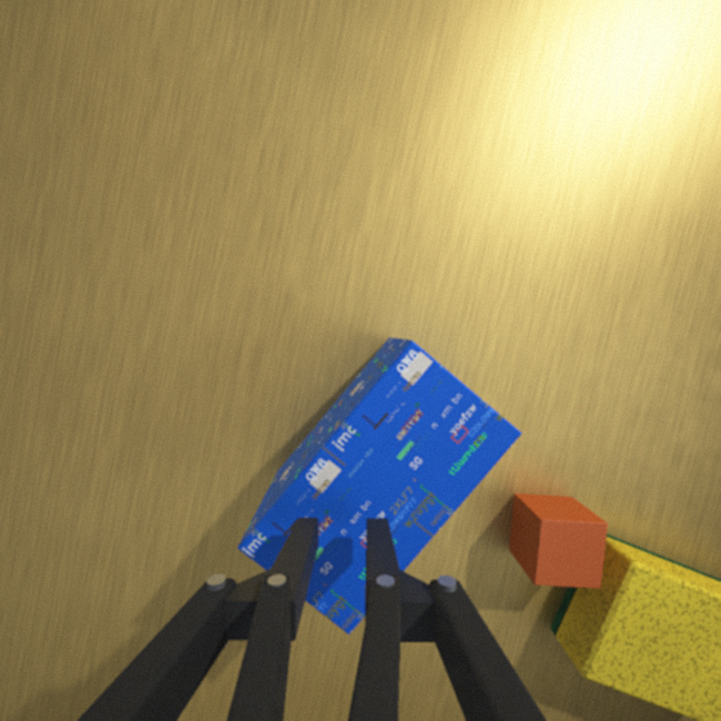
Question: depth from camera for the block at pixel <558, 541>
Use centimetres.
Answer: 21.3 cm

Question: Give me the range from the camera to the box at pixel <380, 471>. Use centimetres.
Answer: 15.5 cm

Question: Which one is less deep in the scene, the spot at pixel <339, 484> or the spot at pixel <558, 471>?
Answer: The spot at pixel <339, 484>

Question: depth of the sponge at pixel <648, 631>
Use centimetres.
Answer: 21.6 cm

